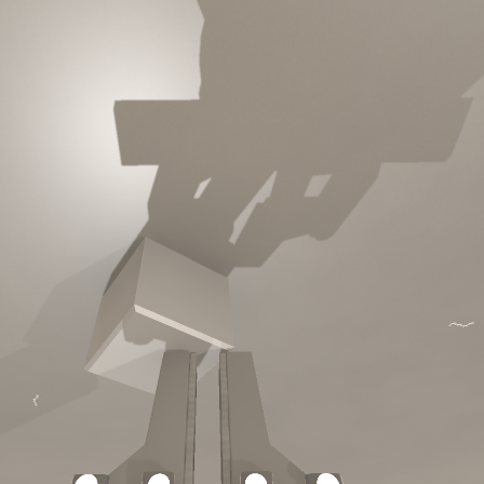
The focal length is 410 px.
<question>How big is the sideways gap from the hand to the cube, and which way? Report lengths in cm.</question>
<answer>left 1.3 cm</answer>
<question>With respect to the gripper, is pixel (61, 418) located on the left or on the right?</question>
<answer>left</answer>
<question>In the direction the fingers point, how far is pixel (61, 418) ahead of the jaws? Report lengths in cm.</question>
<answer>~3.8 cm</answer>
